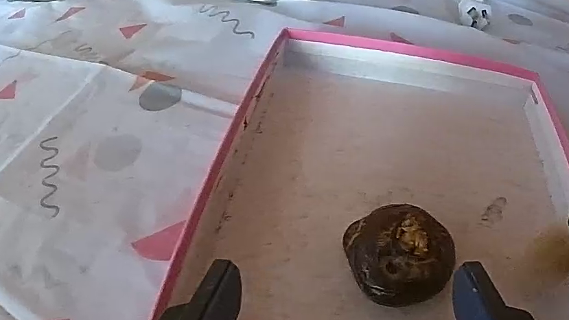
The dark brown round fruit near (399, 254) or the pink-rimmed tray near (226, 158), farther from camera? The pink-rimmed tray
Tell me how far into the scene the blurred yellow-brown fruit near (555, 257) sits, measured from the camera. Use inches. 7.9 in
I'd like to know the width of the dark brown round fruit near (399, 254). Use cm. 4.6 cm
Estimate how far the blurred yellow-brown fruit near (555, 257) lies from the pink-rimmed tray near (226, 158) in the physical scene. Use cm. 17.9 cm
